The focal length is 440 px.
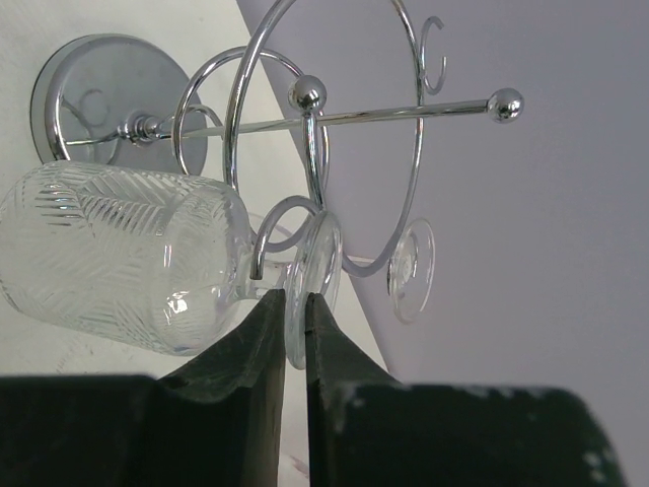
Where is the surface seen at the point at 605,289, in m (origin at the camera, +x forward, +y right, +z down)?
(0.482, 0.307, 0.051)

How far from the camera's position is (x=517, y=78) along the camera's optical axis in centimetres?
37.8

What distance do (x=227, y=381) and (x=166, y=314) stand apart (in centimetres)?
7.3

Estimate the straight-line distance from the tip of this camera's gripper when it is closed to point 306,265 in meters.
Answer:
0.02

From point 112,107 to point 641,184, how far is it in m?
0.45

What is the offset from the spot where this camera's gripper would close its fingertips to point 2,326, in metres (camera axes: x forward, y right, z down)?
(0.153, -0.220, 0.040)

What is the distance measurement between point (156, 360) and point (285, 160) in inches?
10.70

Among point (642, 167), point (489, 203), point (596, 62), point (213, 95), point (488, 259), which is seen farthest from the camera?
point (488, 259)

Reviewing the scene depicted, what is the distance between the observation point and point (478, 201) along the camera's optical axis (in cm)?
48.7

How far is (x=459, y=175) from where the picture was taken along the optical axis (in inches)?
18.70

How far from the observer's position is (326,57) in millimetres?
461

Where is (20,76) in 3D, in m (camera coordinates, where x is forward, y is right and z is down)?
(0.297, -0.211, -0.116)

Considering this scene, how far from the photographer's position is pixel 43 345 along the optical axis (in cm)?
32.6

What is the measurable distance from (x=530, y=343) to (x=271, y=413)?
1.965 feet

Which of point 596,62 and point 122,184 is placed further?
point 596,62

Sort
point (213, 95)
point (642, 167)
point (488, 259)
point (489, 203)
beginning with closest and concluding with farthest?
point (642, 167)
point (213, 95)
point (489, 203)
point (488, 259)

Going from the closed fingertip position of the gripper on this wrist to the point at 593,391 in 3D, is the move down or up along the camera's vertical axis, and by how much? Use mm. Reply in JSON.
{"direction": "down", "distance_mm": 185}

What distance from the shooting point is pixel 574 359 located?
0.58 metres

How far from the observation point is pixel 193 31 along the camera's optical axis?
0.41 m

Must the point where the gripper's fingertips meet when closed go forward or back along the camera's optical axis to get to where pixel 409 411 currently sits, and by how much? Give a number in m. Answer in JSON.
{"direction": "back", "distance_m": 0.117}

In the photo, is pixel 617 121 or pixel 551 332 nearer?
pixel 617 121

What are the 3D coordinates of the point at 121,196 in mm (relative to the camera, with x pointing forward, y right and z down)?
(143, -67, -16)

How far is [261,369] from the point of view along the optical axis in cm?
8.0

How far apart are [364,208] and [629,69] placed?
0.32 m

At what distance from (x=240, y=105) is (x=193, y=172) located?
24.6cm

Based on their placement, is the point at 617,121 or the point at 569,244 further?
the point at 569,244

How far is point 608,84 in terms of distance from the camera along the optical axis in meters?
0.35
